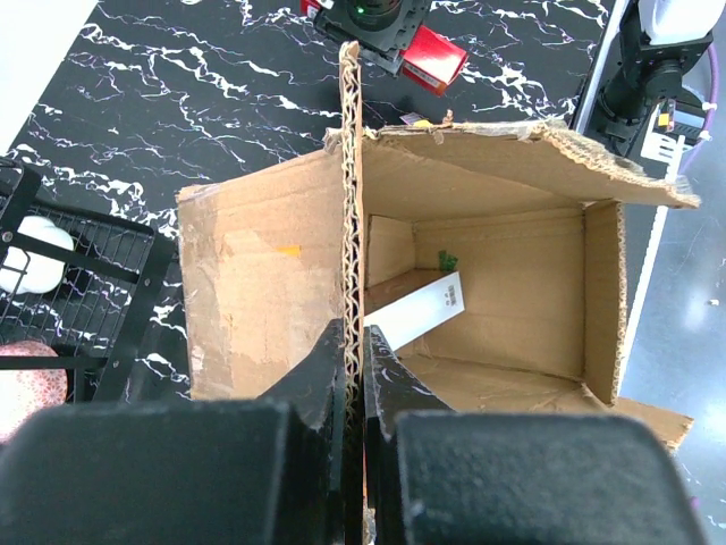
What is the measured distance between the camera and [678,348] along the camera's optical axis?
0.496 metres

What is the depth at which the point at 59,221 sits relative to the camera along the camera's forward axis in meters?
0.576

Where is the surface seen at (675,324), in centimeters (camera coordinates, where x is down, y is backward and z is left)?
(5.4, -50.1, -35.6)

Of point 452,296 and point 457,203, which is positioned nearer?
point 457,203

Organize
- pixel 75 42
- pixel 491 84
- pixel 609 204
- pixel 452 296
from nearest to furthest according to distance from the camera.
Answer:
pixel 609 204 → pixel 452 296 → pixel 491 84 → pixel 75 42

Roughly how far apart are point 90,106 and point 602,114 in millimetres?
694

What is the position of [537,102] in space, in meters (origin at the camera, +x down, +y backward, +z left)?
(-0.227, -0.572, -0.225)

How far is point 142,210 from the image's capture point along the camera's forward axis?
57.8 cm

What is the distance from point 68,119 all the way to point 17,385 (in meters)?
0.370

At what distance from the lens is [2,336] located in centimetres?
55.4

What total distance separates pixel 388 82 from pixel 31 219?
0.483 metres

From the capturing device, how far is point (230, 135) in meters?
0.592

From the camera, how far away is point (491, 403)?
32.3 cm

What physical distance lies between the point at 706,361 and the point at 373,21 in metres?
0.511

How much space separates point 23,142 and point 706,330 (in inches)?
35.79

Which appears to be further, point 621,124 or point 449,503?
point 621,124

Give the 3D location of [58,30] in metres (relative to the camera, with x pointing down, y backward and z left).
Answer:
(-0.359, -0.638, 0.446)

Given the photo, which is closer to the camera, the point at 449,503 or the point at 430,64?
the point at 449,503

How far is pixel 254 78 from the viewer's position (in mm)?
608

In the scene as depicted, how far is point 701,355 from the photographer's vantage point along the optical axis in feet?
1.615

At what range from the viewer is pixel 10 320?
559 mm

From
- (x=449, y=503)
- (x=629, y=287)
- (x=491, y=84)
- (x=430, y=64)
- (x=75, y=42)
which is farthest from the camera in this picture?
(x=75, y=42)

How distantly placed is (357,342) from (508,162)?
0.127m
